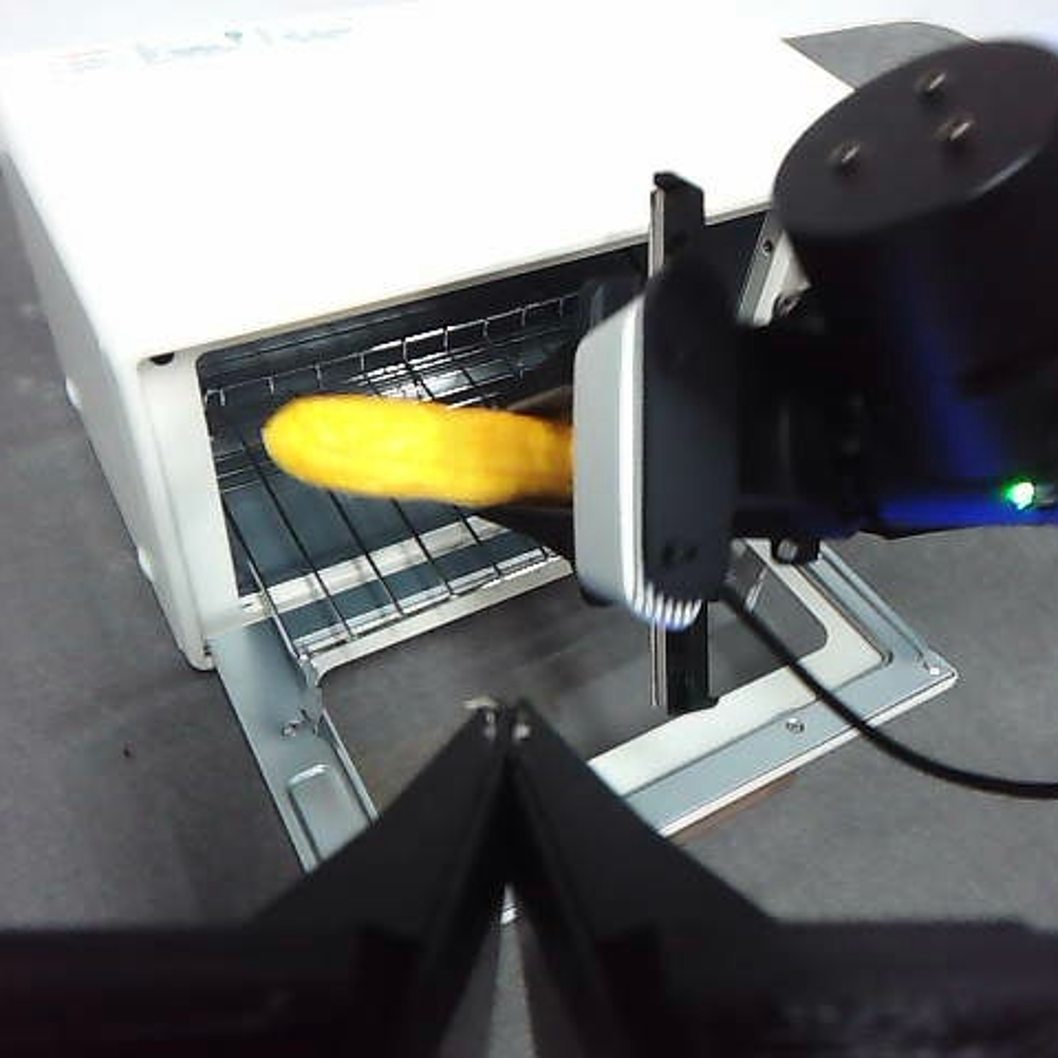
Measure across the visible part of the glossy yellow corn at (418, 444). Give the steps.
Actual span ≈ 2.4 cm
Opposite edges: (413, 498), (423, 401)
Apparent span = sqrt((423 - 413)^2 + (498 - 401)^2) = 98 px
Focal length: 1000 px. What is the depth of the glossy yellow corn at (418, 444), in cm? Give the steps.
Distance from the camera = focal length * actual span / apparent span = 1000 * 2.4 / 98 = 24.5 cm
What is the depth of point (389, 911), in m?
0.080
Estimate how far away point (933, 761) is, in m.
0.463
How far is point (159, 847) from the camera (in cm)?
40.9
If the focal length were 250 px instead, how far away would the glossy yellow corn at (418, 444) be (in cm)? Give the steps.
Distance from the camera = focal length * actual span / apparent span = 250 * 2.4 / 98 = 6.1 cm
